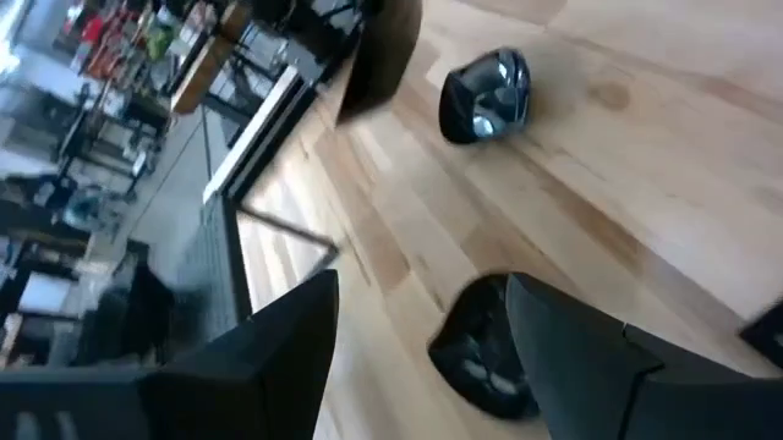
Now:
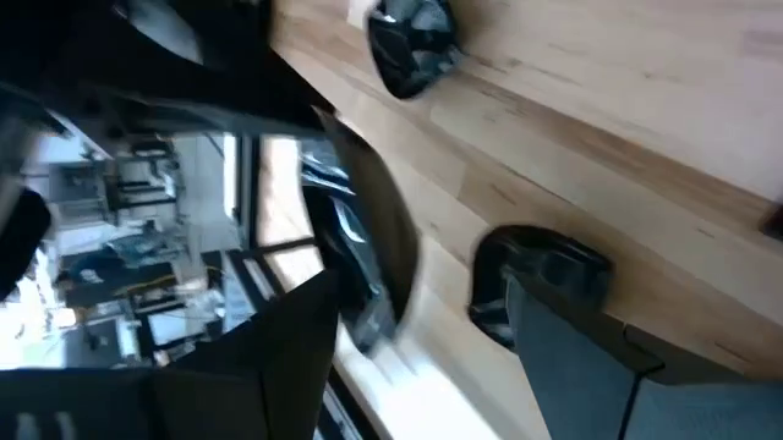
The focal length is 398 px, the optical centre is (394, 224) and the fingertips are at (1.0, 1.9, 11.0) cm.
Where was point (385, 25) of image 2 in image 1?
[464, 84]
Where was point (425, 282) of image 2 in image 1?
[388, 315]
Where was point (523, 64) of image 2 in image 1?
[568, 155]
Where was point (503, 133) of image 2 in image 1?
[528, 203]
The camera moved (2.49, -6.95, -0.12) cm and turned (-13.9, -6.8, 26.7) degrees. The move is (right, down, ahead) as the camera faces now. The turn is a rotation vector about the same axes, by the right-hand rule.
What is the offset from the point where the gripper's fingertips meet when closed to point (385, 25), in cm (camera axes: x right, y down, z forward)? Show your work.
Match in image 1: (464, 84)
Lens distortion: small
With the camera's turn undone = (464, 84) rotated by (13.9, 6.8, -26.7) degrees = (418, -70)
Parallax in y = -70 - 25 = -95 px
Pixels from centre = -70 - 224 = -294 px
Depth = (focal length · move down - pixels from centre · move ahead) / parallax = (398 · (-6.95) - (-294) · (-0.12)) / (-95) = (-2766.1 - 35.28) / (-95) = -2801.38 / (-95) = 29.5 cm
Right of the camera = (x - centre x) · depth / focal length = (385 - 394) · 29.5 / 398 = -0.7 cm
Down from the camera = (y - centre y) · depth / focal length = (25 - 224) · 29.5 / 398 = -14.8 cm
From the fingertips = (right, down, depth) - fingertips = (-0.7, -14.8, 29.5) - (1.0, 1.9, 11.0) = (-1.7, -16.7, 18.5) cm
If I closed now, would that point be between the fingertips? no
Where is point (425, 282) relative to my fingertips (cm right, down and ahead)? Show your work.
Match in image 1: (388, 315)
Lens distortion: small
With the camera's turn undone = (388, 315) rotated by (13.9, 6.8, -26.7) degrees = (453, 203)
Parallax in y = 203 - 282 = -79 px
Pixels from centre = 203 - 224 = -21 px
Depth = (focal length · move down - pixels from centre · move ahead) / parallax = (398 · (-6.95) - (-21) · (-0.12)) / (-79) = (-2766.1 - 2.52) / (-79) = -2768.62 / (-79) = 35.0 cm
Right of the camera = (x - centre x) · depth / focal length = (425 - 394) · 35.0 / 398 = 2.7 cm
Down from the camera = (y - centre y) · depth / focal length = (282 - 224) · 35.0 / 398 = 5.1 cm
From the fingertips = (right, down, depth) - fingertips = (2.7, 5.1, 35.0) - (1.0, 1.9, 11.0) = (1.7, 3.2, 24.0) cm
If I closed now, would that point be between the fingertips? no
